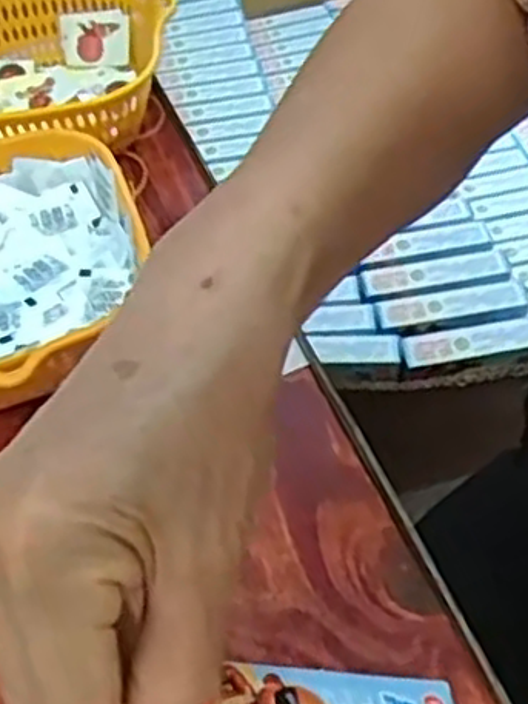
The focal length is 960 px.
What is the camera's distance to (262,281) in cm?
24.7

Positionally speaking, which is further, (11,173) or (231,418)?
(11,173)

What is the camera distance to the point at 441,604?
37.6cm

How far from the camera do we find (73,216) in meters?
0.46

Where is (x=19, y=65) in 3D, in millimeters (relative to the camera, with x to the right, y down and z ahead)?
(-152, -178, 581)

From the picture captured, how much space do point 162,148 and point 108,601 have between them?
0.37 metres

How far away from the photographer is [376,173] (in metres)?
0.29

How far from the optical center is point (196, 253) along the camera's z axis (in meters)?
0.26

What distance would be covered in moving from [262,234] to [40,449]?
0.260 ft

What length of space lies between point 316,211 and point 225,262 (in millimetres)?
32

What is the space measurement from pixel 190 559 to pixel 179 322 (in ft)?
0.19

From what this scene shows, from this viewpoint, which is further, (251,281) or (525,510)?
(525,510)

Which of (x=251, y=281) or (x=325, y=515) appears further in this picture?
(x=325, y=515)

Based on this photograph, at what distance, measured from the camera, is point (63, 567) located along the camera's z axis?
208 millimetres

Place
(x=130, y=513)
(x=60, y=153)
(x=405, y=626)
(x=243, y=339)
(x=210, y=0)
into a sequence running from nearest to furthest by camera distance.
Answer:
(x=130, y=513) → (x=243, y=339) → (x=405, y=626) → (x=60, y=153) → (x=210, y=0)

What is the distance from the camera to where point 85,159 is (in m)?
0.46

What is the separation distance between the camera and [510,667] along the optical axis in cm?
50.1

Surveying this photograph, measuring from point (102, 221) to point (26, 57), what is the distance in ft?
0.61

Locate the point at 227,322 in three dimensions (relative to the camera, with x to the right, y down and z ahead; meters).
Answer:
(-0.009, -0.007, 0.241)

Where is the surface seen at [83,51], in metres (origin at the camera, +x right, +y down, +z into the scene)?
(-0.111, -0.185, 0.577)

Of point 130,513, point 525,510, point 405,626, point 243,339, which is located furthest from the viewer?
point 525,510

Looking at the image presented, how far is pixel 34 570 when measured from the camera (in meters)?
0.21
